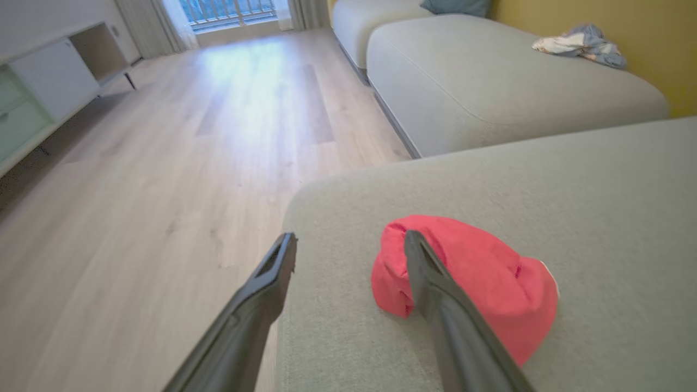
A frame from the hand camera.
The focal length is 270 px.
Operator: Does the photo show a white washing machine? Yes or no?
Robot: No
